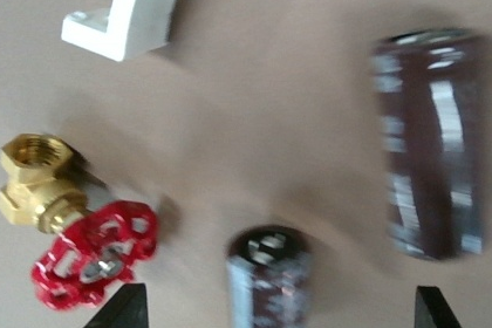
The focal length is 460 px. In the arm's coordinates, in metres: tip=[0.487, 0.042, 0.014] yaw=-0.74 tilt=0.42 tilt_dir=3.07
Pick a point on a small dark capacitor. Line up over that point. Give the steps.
Small dark capacitor: pixel (270, 299)
Spot straight below the gripper: (281, 310)
Error right in the image ≈ -0.003 m
Error up in the image ≈ 0.007 m
Image right, in the arm's axes = (cos(yaw), sin(yaw)) = (cos(-0.74), sin(-0.74)) = (0.738, -0.674)
Image up, in the arm's axes = (-sin(yaw), cos(yaw)) = (0.674, 0.738)
Move = error right × image right + error up × image up = -0.003 × (0.738, -0.674) + 0.007 × (0.674, 0.738) = (0.003, 0.007) m
New position = tip + move = (0.487, 0.042) + (0.003, 0.007) = (0.490, 0.049) m
Length of the move = √(0.003² + 0.007²) = 0.008 m
Lined up to begin with (within 0.02 m)? 0.008 < 0.02, so yes
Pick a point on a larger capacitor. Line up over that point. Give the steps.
Larger capacitor: pixel (431, 147)
Spot straight below the gripper: (281, 310)
Error right in the image ≈ 0.048 m
Error up in the image ≈ 0.070 m
Image right, in the arm's axes = (cos(yaw), sin(yaw)) = (cos(-0.74), sin(-0.74)) = (0.738, -0.674)
Image up, in the arm's axes = (-sin(yaw), cos(yaw)) = (0.674, 0.738)
Move = error right × image right + error up × image up = 0.048 × (0.738, -0.674) + 0.070 × (0.674, 0.738) = (0.083, 0.019) m
New position = tip + move = (0.487, 0.042) + (0.083, 0.019) = (0.570, 0.061) m
Length of the move = √(0.083² + 0.019²) = 0.085 m
Lined up to begin with (within 0.02 m)? 0.085 ≥ 0.02, so no
